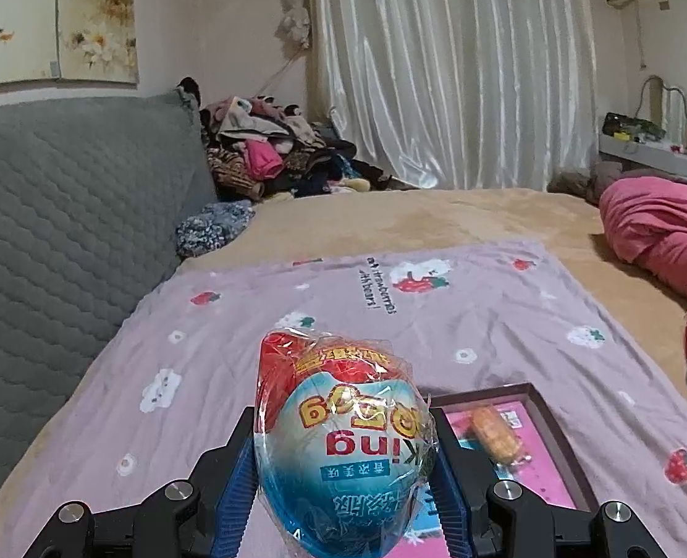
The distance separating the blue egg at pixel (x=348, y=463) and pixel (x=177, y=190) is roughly 1360 mm.
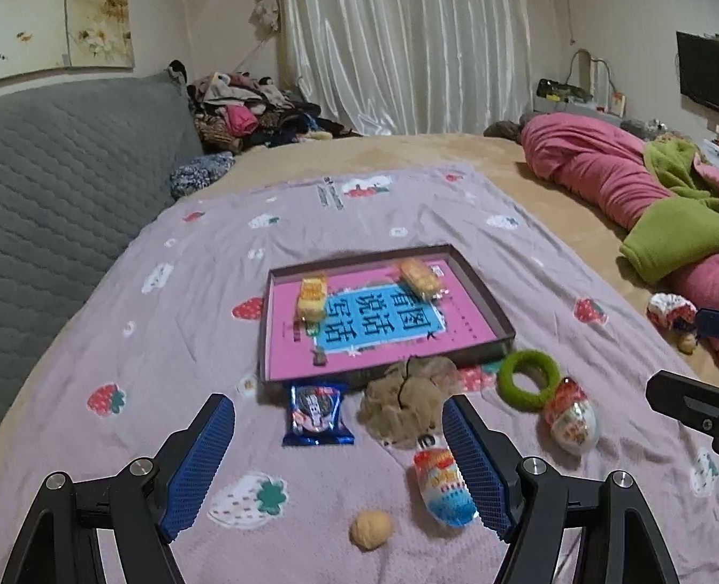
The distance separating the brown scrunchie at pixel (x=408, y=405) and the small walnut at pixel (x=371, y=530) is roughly 122 mm.
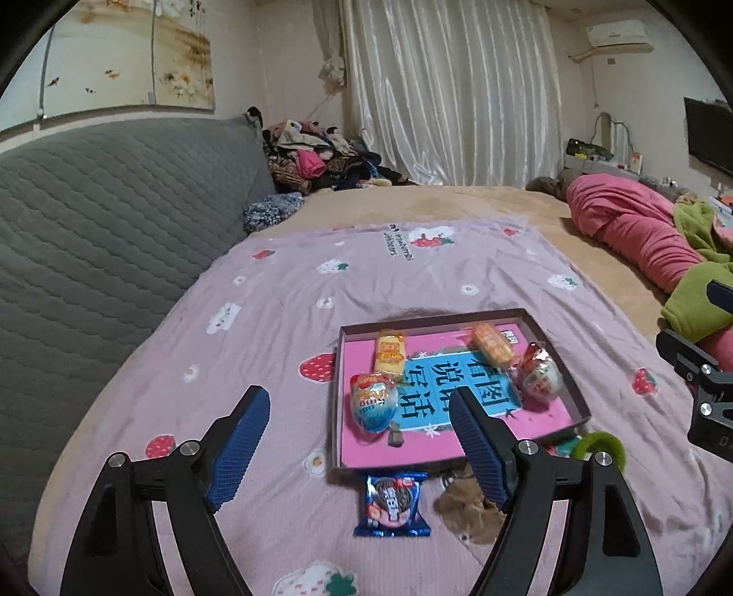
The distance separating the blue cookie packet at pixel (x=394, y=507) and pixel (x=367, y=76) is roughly 2733 mm.
